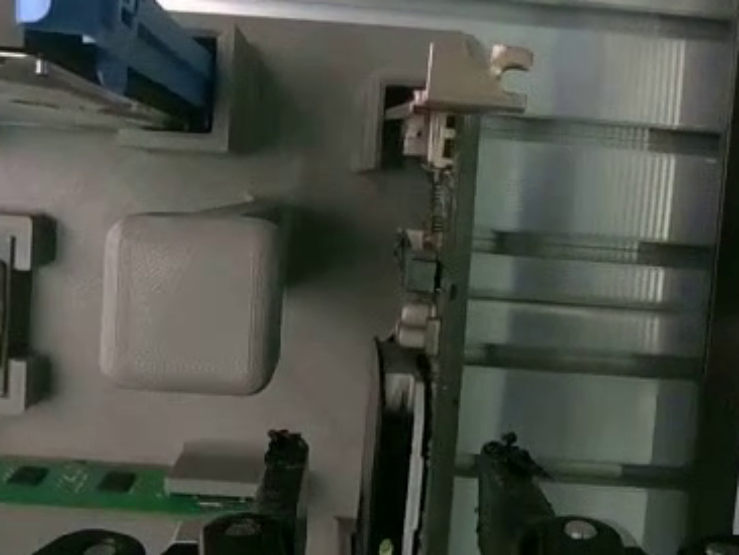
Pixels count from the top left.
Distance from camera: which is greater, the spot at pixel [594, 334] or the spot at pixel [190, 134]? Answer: the spot at pixel [594, 334]
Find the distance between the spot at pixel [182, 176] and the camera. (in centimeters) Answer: Approximately 26.7 cm.
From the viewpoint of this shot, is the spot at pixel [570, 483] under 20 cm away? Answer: no
